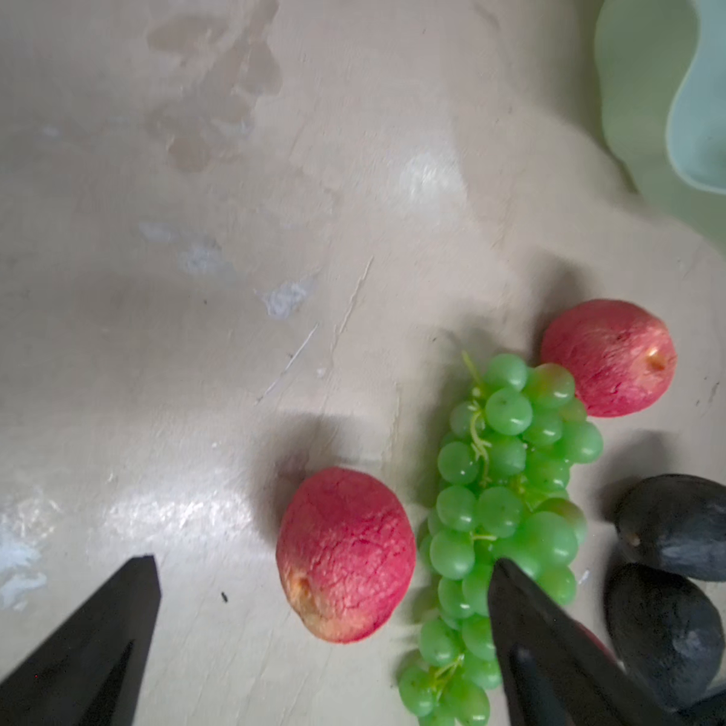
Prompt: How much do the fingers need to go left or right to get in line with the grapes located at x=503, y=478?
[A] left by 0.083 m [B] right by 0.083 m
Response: [B]

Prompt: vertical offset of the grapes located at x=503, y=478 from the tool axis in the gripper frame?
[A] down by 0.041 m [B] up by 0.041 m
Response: [A]

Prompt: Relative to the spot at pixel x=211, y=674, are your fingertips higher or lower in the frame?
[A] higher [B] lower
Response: [A]

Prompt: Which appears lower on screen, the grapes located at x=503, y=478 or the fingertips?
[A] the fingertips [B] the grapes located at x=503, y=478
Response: [A]

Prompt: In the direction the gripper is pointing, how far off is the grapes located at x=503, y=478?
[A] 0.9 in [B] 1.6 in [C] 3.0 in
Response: [C]

